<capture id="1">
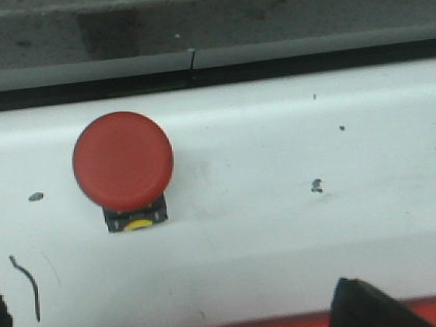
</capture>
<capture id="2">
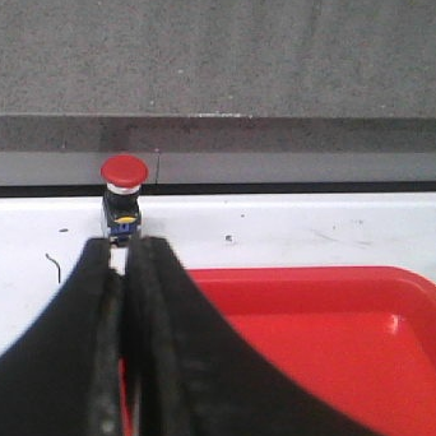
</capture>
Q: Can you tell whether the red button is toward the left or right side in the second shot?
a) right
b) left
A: b)
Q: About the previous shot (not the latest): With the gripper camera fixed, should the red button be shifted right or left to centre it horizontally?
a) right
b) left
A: a)
